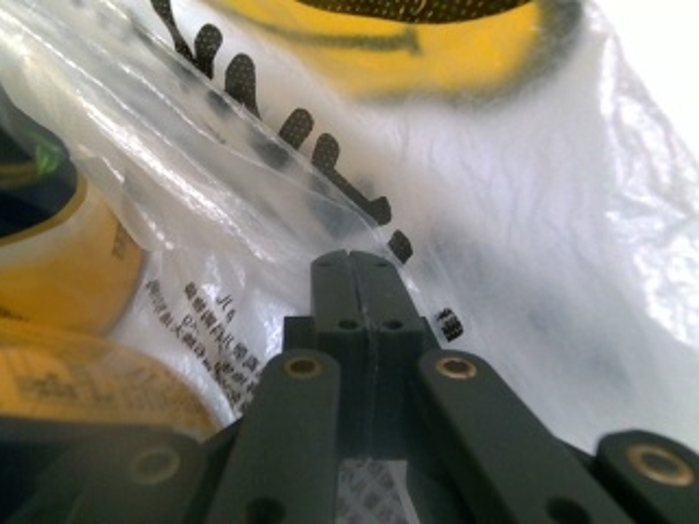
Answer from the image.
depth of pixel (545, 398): 13 centimetres
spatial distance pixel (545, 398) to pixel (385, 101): 9 centimetres
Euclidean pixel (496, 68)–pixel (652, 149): 5 centimetres
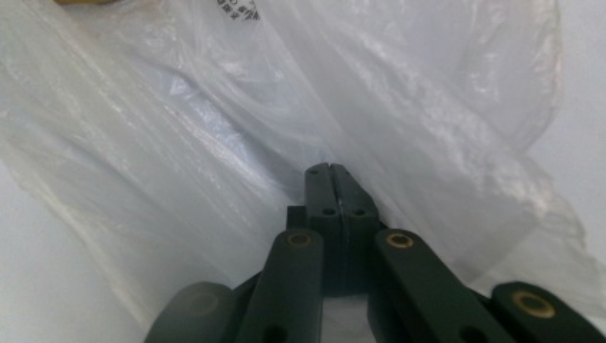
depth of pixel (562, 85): 13 centimetres
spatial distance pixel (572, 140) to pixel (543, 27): 5 centimetres
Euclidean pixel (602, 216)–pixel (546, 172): 4 centimetres
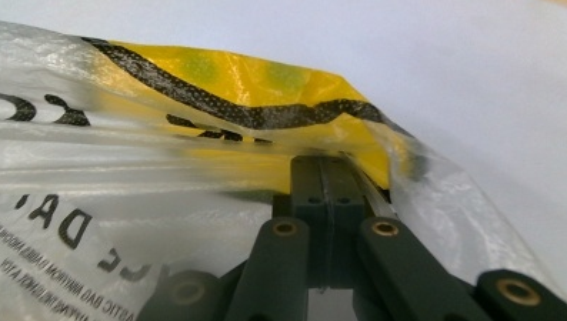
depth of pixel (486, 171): 12 centimetres
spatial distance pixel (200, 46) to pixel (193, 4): 5 centimetres
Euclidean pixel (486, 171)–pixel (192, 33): 19 centimetres
